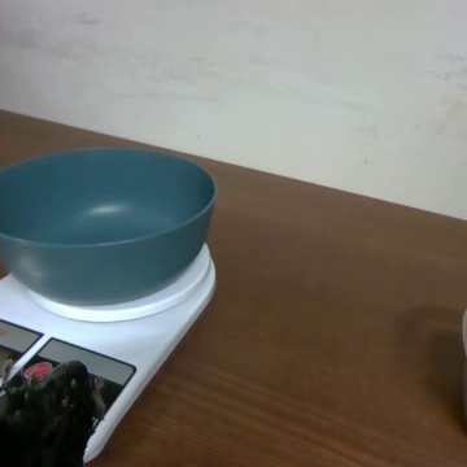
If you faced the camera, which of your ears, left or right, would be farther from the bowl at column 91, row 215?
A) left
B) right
A
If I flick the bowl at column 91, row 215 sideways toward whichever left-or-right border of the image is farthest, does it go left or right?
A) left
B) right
B
